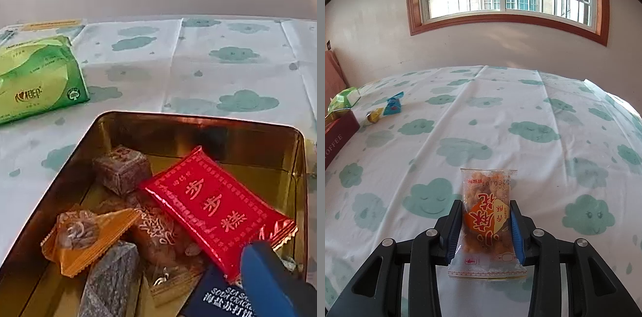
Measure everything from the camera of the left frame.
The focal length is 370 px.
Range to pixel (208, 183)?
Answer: 26.6 cm
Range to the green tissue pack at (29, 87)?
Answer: 39.7 cm
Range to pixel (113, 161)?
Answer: 29.9 cm
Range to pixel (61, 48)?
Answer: 41.6 cm
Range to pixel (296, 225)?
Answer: 24.0 cm
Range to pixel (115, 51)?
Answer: 53.2 cm
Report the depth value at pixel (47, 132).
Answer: 39.3 cm
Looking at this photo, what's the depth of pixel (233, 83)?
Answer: 43.7 cm
